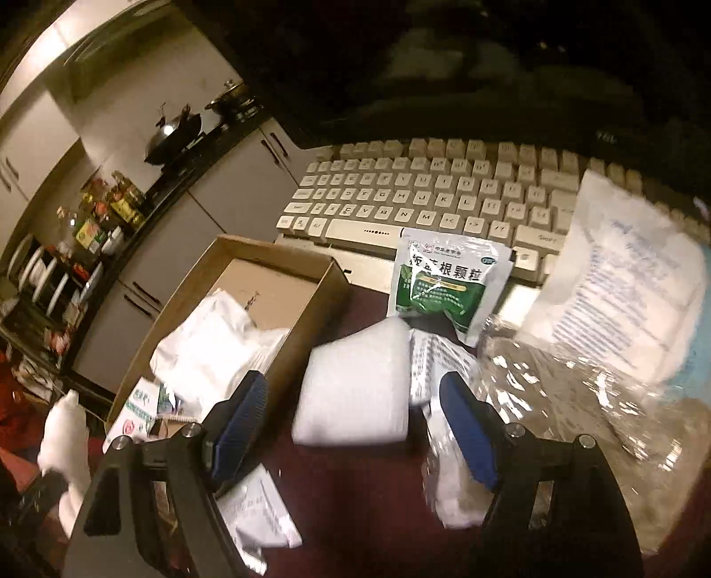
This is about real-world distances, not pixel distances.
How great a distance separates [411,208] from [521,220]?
0.09 m

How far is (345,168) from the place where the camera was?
0.855 ft

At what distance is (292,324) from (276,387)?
5.9cm

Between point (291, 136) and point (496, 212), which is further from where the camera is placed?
point (291, 136)

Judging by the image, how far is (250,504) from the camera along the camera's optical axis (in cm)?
14.2

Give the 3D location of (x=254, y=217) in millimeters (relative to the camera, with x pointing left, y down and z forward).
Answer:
(361, -308, 943)

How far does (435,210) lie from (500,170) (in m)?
0.06

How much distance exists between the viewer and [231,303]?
0.24 m

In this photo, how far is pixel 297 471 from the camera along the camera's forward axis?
15.6 centimetres

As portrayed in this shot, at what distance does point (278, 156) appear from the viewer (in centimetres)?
94.1

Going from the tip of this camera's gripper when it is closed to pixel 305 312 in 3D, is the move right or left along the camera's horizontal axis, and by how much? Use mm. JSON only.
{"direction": "left", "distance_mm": 32}

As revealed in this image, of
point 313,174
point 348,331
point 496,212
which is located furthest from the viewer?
point 313,174

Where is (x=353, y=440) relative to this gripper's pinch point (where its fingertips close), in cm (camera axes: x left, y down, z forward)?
(0.0, 3.5, -0.1)

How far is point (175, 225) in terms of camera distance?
2.403 feet

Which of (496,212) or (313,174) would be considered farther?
(313,174)

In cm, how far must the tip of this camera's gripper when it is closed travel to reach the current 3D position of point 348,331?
7.6

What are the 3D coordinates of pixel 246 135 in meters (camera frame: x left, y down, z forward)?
(0.385, -0.599, 0.821)

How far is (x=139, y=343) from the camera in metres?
0.71

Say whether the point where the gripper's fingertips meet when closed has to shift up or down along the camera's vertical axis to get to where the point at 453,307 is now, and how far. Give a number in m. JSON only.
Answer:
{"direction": "up", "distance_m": 0.032}

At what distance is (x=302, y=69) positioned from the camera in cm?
19.7

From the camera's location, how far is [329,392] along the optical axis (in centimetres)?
14.9

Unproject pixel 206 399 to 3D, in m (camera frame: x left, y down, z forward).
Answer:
(0.113, 0.077, 0.182)

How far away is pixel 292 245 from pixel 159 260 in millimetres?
716

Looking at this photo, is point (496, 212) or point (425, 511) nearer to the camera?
point (425, 511)

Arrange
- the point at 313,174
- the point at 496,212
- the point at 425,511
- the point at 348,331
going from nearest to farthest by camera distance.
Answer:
1. the point at 425,511
2. the point at 496,212
3. the point at 348,331
4. the point at 313,174

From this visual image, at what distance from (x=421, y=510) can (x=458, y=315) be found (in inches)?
4.60

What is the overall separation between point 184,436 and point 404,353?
0.11 m
